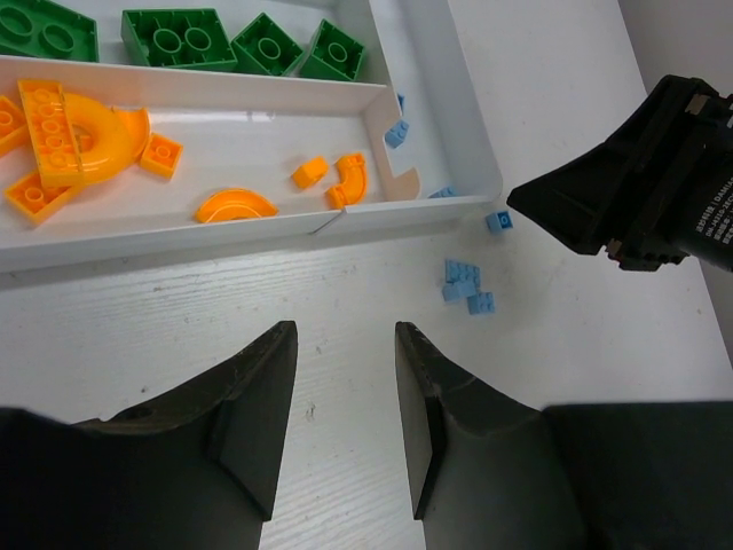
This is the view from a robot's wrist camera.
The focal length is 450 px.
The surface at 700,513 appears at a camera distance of 30 millimeters.
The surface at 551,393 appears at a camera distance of 360 millimeters.
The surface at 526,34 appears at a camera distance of 452 millimeters.
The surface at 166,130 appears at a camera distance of 235 millimeters.
